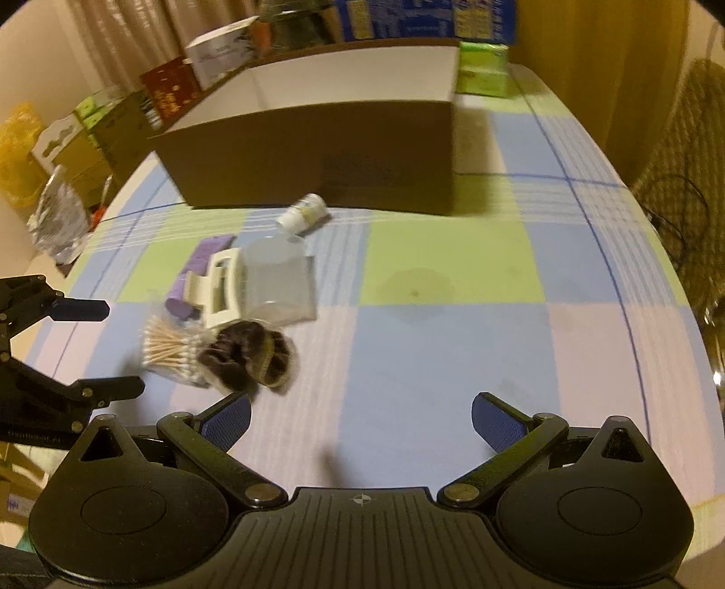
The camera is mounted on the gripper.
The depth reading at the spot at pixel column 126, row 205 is 450 millimetres.
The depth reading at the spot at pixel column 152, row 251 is 360 millimetres.
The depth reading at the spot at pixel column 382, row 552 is 42 millimetres.
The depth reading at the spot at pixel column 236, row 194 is 352 millimetres.
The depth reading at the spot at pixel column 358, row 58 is 380 millimetres.
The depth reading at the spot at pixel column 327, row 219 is 329 millimetres.
